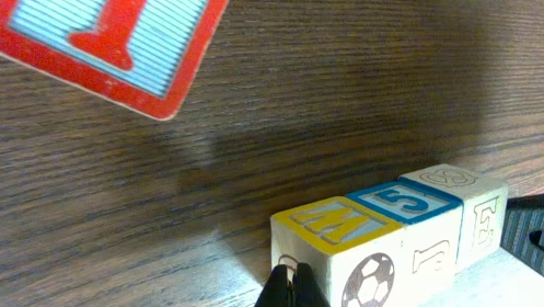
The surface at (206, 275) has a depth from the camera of 108 millimetres.
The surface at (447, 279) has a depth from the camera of 120 millimetres.
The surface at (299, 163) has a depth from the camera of 116 millimetres.
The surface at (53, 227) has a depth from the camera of 86 millimetres.
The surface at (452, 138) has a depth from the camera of 155 millimetres.
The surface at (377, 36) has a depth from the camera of 122 millimetres.
